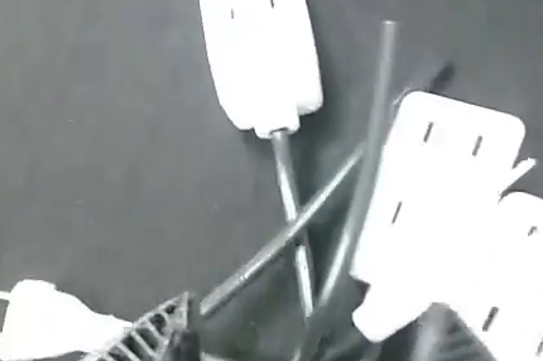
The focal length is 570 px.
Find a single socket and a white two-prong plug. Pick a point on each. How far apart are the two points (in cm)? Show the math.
Single socket: at (258, 33), depth ≈ 16.7 cm
White two-prong plug: at (43, 321), depth ≈ 18.0 cm
Gap across the image ≈ 10.8 cm
Depth gap = 18.0 - 16.7 = 1.3 cm
Total distance = √(gap across the image² + depth gap²) = √(10.8² + 1.3²) = 10.9 cm
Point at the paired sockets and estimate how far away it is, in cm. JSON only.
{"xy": [472, 220], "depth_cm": 13.8}
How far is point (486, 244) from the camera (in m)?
0.136
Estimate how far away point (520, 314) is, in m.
0.131
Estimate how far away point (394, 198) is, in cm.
14.5
